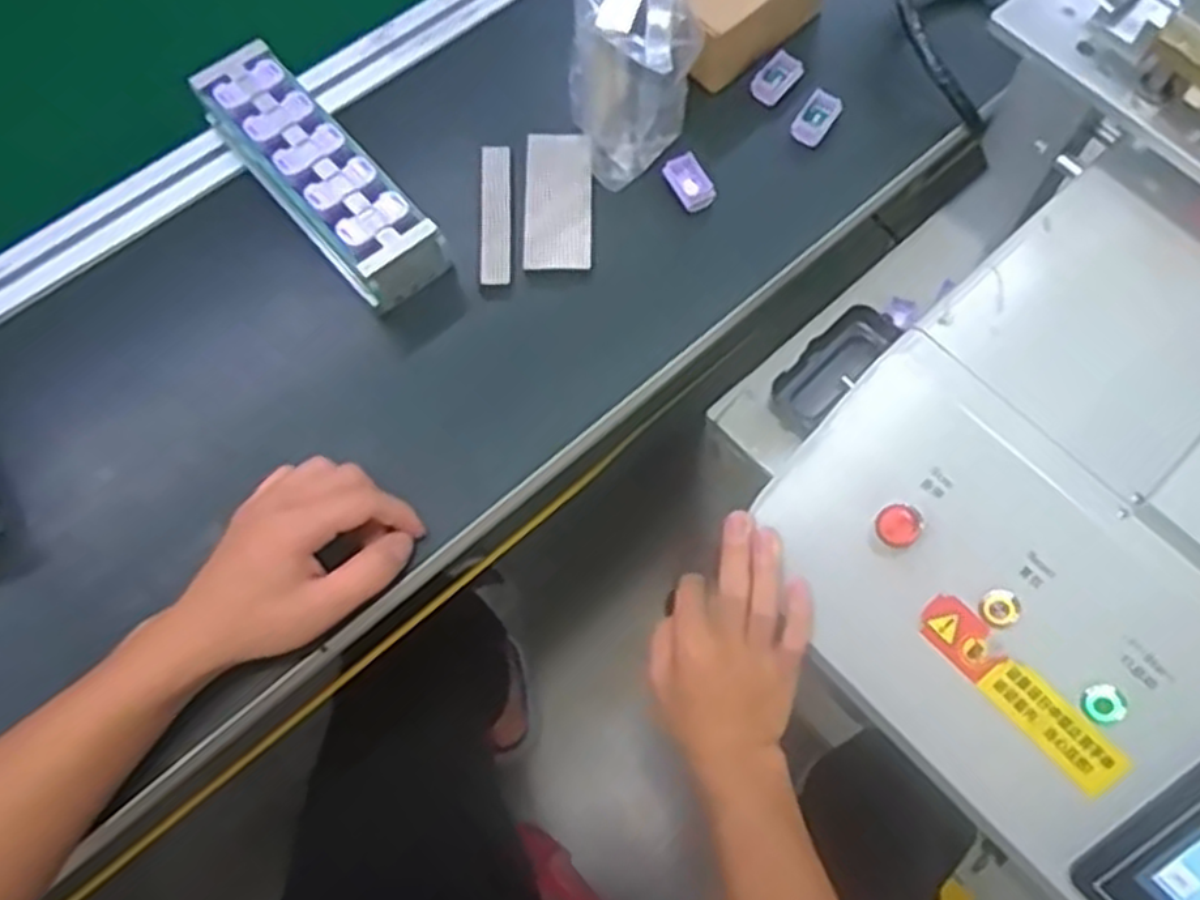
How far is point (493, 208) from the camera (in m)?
0.59
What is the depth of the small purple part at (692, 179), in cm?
60.8
